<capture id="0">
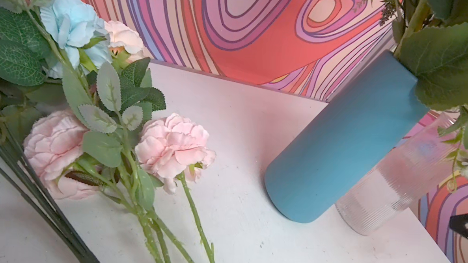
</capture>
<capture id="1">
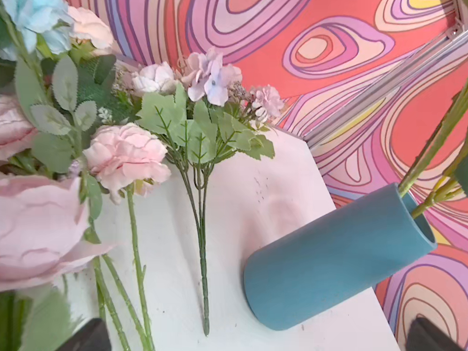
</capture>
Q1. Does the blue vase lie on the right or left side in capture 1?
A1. right

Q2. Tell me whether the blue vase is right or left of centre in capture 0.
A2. right

